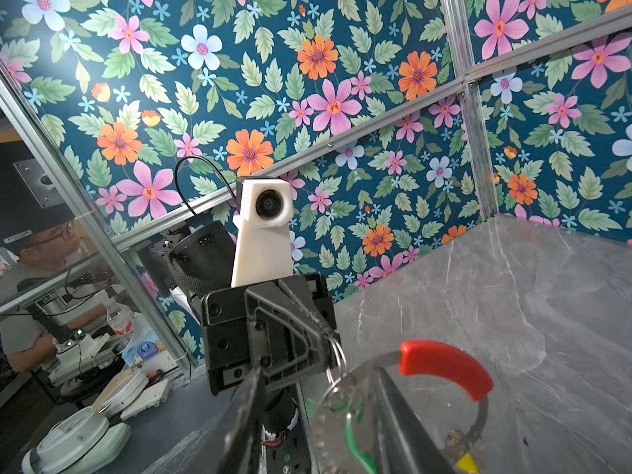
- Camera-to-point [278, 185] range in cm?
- Roughly 19.5 centimetres.
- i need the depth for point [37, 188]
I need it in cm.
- Roughly 66.1 centimetres.
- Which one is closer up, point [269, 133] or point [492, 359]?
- Point [492, 359].
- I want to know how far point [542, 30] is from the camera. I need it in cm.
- Roughly 53.9 centimetres.
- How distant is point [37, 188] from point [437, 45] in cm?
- Roughly 110.1 centimetres.
